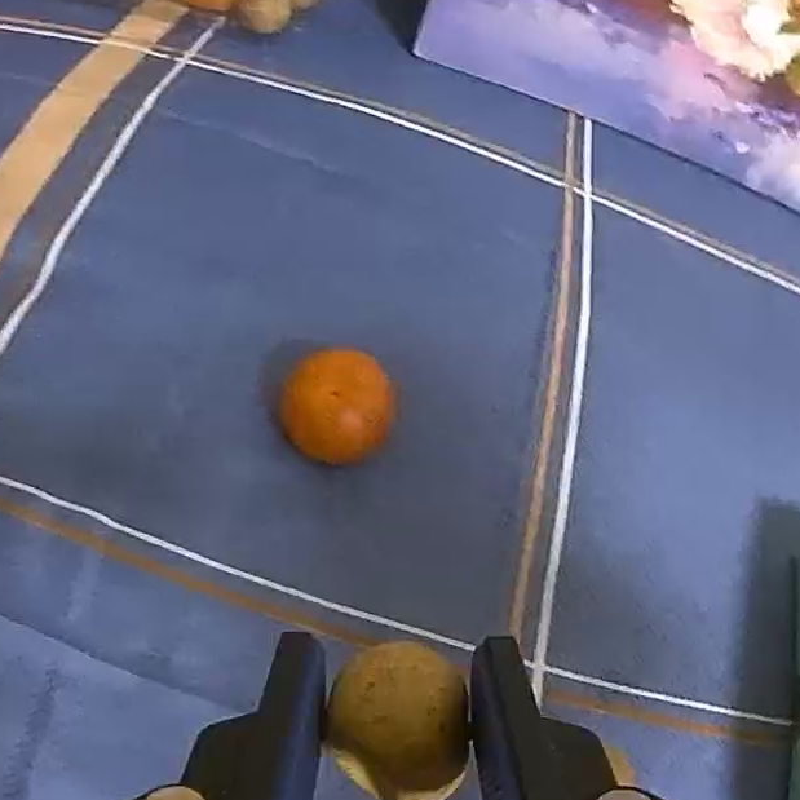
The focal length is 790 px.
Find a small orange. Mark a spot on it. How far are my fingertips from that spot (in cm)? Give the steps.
Where the fingertips would meet: pixel (384, 651), depth ≈ 13.1 cm
Small orange: pixel (335, 409), depth ≈ 24.0 cm
Ahead = object depth − fingertip depth = 24.0 − 13.1 = 10.9 cm
Right of the fingertips ≈ -1.5 cm
Down from the fingertips ≈ -4.6 cm
Total distance = √(ahead² + right² + down²) = √(10.9² + (-1.5)² + (-4.6)²) = 11.9 cm
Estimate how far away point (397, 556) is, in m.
0.25
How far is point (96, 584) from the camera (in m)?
0.22
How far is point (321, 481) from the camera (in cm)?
25.2
